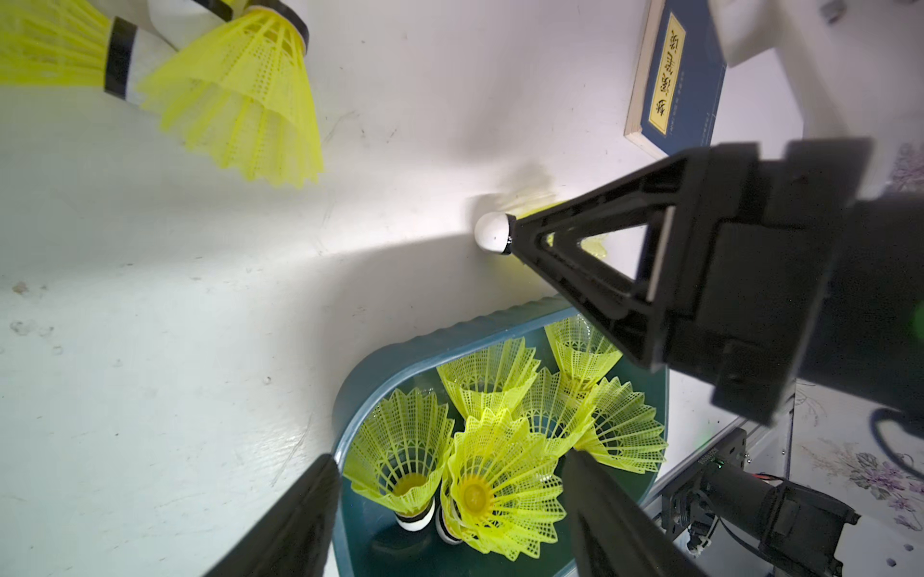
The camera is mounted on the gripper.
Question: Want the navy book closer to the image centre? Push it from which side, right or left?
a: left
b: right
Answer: b

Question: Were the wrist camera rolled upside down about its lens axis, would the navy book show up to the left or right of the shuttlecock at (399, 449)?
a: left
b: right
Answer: a

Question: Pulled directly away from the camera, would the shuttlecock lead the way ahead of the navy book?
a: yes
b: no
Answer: b

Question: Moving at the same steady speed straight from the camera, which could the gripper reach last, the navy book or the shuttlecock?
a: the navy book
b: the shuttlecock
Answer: a

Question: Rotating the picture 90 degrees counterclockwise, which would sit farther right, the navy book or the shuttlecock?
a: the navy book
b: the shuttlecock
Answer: b

